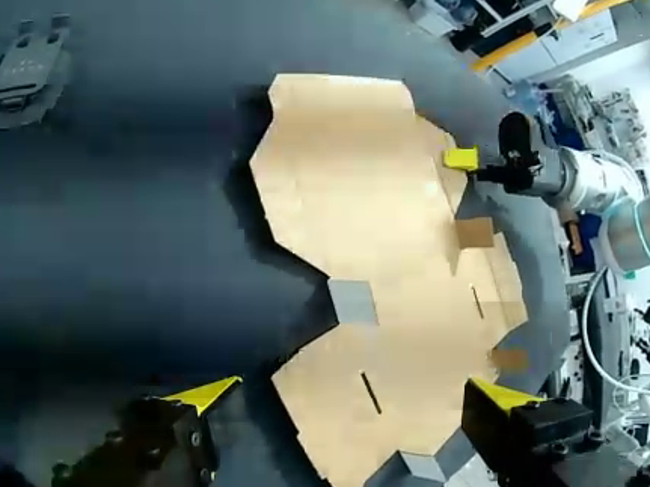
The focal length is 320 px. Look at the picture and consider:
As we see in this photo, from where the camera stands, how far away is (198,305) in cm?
19.4

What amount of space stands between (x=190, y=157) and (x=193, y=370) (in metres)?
0.147

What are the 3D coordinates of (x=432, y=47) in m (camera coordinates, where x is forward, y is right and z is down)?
(0.506, 0.194, -0.384)

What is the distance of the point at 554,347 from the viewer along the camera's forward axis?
20.32 inches

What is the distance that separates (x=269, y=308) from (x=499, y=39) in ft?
13.613

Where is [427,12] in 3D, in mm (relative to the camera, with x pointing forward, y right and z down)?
(2166, 830, -2069)

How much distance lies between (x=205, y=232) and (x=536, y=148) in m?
0.385

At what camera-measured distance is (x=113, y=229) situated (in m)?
0.173

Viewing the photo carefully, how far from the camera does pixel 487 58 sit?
0.925 meters

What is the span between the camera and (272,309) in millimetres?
221

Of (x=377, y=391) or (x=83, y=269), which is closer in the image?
(x=83, y=269)

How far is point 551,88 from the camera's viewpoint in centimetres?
326.6

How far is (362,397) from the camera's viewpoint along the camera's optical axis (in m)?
0.240

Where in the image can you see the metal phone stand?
[29, 65]

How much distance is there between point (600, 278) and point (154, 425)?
5.624ft

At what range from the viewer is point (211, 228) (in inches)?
8.33

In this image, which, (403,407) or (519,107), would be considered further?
(519,107)

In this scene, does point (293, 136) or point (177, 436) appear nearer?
point (177, 436)
